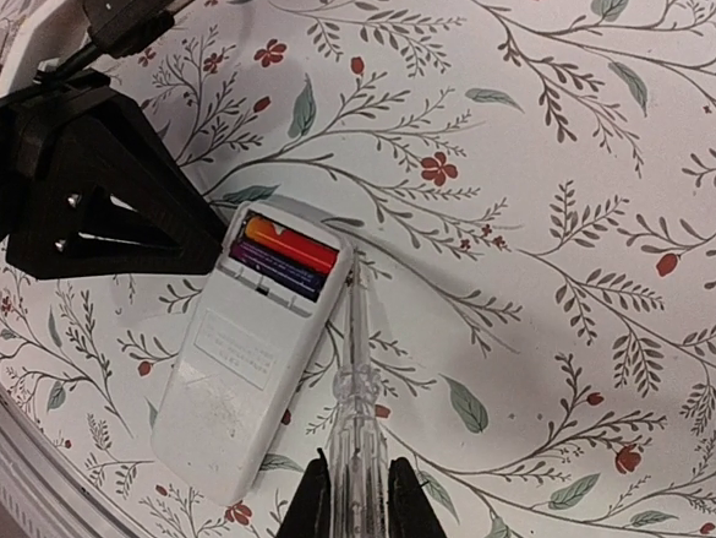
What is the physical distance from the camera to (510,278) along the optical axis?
5.98 inches

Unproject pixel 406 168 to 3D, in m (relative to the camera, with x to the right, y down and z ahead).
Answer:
(0.020, -0.041, 0.165)

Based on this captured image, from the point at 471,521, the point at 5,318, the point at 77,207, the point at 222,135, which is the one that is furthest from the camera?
the point at 5,318

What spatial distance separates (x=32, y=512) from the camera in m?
0.23

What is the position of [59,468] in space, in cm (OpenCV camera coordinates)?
(-20.8, 14.1, 21.7)

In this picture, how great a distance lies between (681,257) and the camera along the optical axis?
0.435ft

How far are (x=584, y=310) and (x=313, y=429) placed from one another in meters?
0.12

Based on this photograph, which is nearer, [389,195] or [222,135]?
[389,195]

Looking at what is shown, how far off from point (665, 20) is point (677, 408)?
174mm

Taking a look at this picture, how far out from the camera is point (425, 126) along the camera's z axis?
164mm

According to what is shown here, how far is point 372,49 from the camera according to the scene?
172mm

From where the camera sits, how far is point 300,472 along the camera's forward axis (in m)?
0.17

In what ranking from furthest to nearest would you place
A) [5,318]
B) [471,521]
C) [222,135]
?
[5,318] > [222,135] > [471,521]

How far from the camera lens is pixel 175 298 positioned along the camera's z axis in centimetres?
19.3

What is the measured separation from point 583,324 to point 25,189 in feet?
0.69

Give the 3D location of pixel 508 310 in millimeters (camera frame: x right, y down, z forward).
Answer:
(57, 16, 151)

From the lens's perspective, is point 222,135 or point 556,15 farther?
point 222,135

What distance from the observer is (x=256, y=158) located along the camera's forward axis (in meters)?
0.18

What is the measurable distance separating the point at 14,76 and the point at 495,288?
19.1 cm

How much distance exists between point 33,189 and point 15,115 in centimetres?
2.7

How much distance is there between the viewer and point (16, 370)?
235 mm

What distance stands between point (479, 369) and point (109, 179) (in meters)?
0.15
